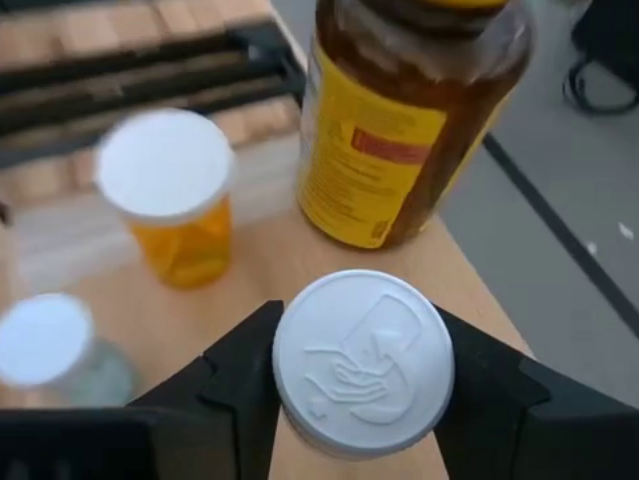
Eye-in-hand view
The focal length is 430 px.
Q: If a tracker's offset is estimated x minus true x (rightward positive), and it put the estimate on the white-capped vial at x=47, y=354 when the truth was the big yellow bottle at x=420, y=60, is the offset negative or positive?
a: positive b: negative
A: b
Q: If the white cap at x=165, y=158 were pushed to the left in the image, would it end up nearer the photo's centre?
a: yes b: no
A: b
Q: In a photo editor, should I drag the white cap at x=165, y=158 left or right to bring it horizontally closer to the white-capped vial?
a: right b: left
A: b
Q: Suppose the left side of the image were blacked out. Would the big yellow bottle at x=420, y=60 be hidden?
a: yes b: no
A: b
